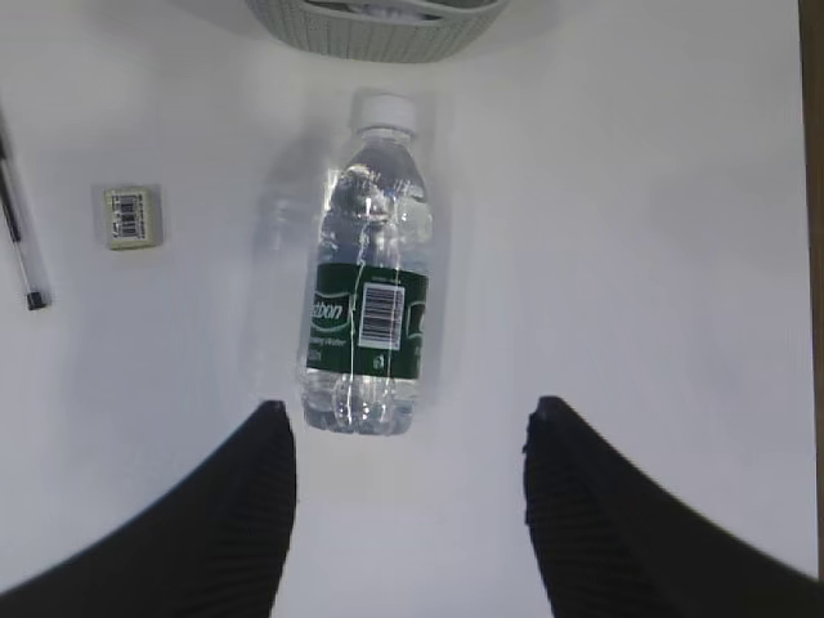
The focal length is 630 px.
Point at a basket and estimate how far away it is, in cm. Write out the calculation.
Location: (379, 31)
Endpoints: (271, 31), (483, 31)
Apparent span = 483 - 271 = 212 px
True span ~ 11.6 cm
Depth = focal length * true span / apparent span = 630 * 11.6 / 212 = 34.5 cm
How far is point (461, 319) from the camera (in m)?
0.38
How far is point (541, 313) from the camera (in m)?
0.38
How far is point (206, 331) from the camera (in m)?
0.35
